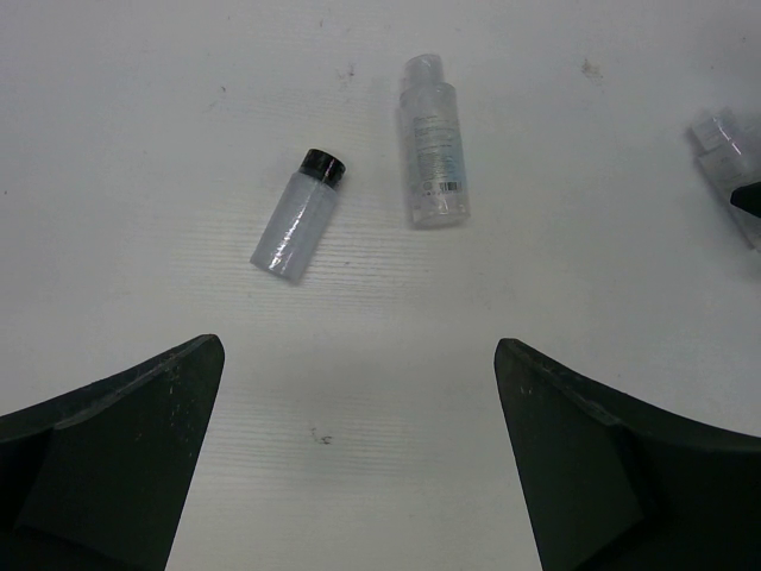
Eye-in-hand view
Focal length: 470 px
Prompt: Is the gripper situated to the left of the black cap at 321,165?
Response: nope

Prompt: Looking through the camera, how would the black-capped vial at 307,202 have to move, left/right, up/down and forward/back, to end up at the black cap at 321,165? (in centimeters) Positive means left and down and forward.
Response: (-0.9, -2.6, 0.2)

